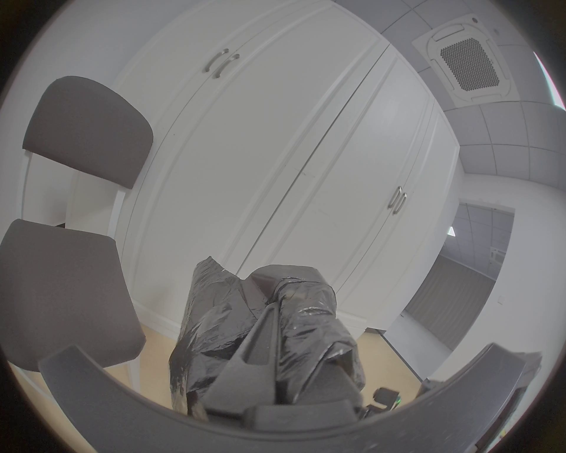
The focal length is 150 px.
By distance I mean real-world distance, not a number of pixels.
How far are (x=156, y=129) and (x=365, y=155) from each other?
2.217ft

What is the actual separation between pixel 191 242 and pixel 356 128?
65.2 centimetres

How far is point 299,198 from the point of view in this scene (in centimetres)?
45.5

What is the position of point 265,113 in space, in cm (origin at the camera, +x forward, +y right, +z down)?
(37.4, -4.6, -32.5)

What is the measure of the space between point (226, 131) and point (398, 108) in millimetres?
675

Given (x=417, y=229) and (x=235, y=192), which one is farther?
(x=417, y=229)

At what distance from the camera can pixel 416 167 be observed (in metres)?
0.51

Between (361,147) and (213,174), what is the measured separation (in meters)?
0.48

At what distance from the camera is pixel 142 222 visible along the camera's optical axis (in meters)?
0.38

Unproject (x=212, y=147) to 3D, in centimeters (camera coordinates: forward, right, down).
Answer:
(37.3, -19.1, -22.1)

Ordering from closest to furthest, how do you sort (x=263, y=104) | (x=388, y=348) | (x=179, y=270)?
(x=263, y=104) < (x=179, y=270) < (x=388, y=348)

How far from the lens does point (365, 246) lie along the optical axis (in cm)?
55.4

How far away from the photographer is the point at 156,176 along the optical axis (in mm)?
357

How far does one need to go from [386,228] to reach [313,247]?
334 millimetres

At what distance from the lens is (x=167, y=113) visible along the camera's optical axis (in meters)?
0.32

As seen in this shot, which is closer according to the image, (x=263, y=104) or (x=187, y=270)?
(x=263, y=104)

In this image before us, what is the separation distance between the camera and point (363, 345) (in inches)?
51.41

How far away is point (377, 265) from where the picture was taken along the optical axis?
596 millimetres

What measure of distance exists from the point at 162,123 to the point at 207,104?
147 millimetres

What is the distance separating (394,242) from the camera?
58.5cm

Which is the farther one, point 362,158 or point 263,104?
point 362,158

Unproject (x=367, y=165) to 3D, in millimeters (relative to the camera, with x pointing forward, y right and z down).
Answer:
(469, 300, -217)

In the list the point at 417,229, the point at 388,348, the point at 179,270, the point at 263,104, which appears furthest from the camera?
the point at 388,348
